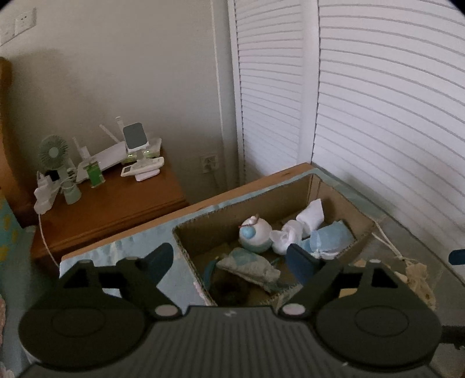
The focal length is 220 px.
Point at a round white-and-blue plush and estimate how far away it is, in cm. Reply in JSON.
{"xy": [254, 235], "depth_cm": 26.8}
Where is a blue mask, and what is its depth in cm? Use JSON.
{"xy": [331, 237], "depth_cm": 24.6}
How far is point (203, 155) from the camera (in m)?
0.953
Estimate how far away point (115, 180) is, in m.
0.595
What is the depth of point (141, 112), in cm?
72.2
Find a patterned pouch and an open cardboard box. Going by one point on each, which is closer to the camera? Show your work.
Patterned pouch: pixel (247, 264), depth ≈ 24.8 cm
Open cardboard box: pixel (248, 202), depth ≈ 28.9 cm
Compare the depths: 24.8 < 28.9
Closer: patterned pouch
